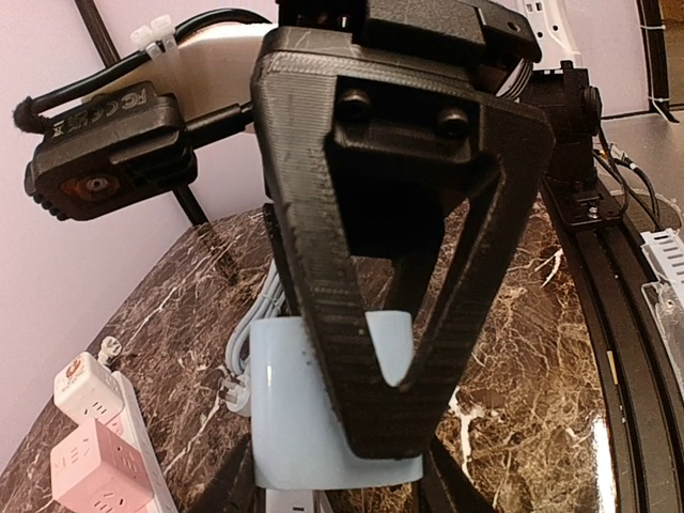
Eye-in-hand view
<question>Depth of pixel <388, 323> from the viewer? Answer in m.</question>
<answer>~0.080 m</answer>
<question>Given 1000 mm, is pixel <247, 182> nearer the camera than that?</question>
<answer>yep</answer>
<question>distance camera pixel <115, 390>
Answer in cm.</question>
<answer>~32.4 cm</answer>
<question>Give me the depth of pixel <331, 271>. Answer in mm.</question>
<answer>~65 mm</answer>
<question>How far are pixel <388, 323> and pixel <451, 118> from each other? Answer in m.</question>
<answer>~0.046 m</answer>
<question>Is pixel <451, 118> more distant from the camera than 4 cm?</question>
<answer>yep</answer>
